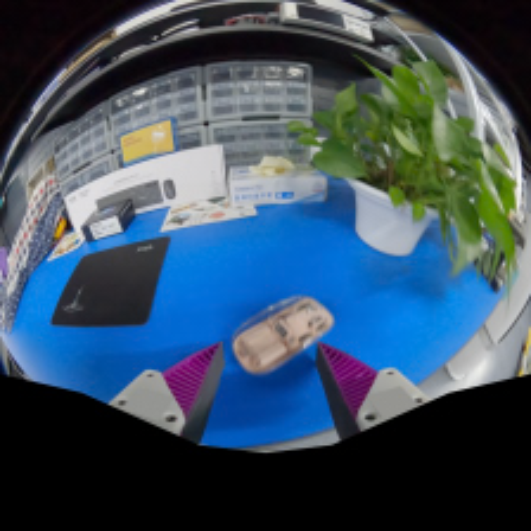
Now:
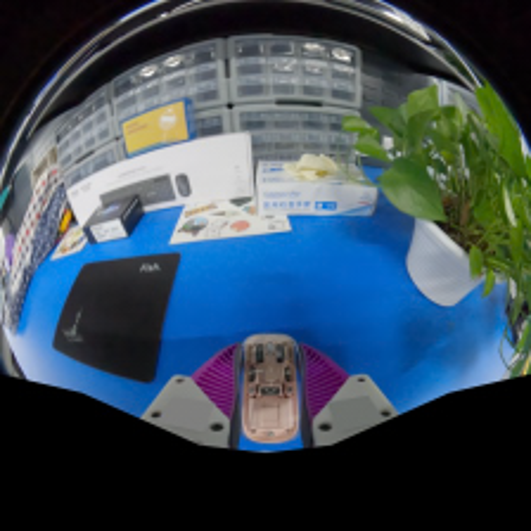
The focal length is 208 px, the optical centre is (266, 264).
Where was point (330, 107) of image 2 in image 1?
[286, 119]
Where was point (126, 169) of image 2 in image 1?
[121, 177]
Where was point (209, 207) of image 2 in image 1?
[191, 205]
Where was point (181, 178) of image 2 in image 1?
[168, 183]
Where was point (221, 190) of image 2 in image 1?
[200, 192]
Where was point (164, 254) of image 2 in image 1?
[157, 238]
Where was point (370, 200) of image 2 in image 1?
[321, 187]
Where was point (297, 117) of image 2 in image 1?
[259, 130]
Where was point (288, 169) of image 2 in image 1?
[252, 170]
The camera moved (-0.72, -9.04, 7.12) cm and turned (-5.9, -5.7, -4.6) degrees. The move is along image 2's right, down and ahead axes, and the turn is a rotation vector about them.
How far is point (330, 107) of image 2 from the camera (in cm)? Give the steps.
In image 1: (286, 119)
Lens distortion: too large to triangulate
Estimated depth ~ 33.6 cm
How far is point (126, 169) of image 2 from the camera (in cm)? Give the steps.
In image 1: (121, 177)
Lens distortion: too large to triangulate
Estimated depth ~ 34.1 cm
